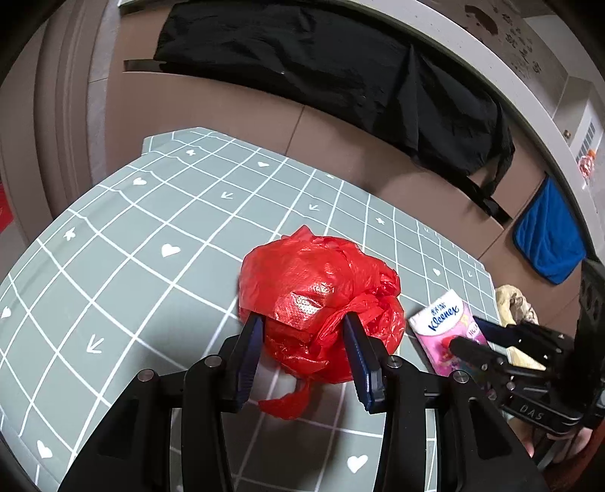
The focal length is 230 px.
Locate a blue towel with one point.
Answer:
(548, 242)

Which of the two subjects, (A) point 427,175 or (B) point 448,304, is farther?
(A) point 427,175

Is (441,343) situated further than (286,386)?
Yes

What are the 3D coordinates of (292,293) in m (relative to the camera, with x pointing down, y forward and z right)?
(0.018, 0.111, -0.005)

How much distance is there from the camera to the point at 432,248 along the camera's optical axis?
32.6 centimetres

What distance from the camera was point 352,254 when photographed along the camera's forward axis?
13.5cm

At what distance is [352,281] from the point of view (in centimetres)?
12.6

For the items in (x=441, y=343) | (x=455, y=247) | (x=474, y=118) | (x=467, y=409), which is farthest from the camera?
(x=455, y=247)

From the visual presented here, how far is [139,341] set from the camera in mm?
111

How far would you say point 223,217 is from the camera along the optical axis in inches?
8.34

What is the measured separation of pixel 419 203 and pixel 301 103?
0.836 feet

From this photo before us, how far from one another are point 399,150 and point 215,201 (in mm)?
278

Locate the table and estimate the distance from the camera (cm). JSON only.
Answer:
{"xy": [125, 242], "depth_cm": 15.0}

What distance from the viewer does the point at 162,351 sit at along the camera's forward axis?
0.375 feet

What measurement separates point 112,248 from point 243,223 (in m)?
0.125

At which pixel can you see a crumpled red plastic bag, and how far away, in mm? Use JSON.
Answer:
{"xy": [321, 303], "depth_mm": 113}

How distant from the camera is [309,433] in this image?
11.2 centimetres

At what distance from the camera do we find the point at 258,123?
332mm

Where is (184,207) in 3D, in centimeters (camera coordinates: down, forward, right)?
(-4.6, 20.1, -11.5)

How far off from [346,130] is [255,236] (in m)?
0.231

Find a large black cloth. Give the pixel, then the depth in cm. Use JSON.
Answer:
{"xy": [325, 64], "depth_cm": 23.7}
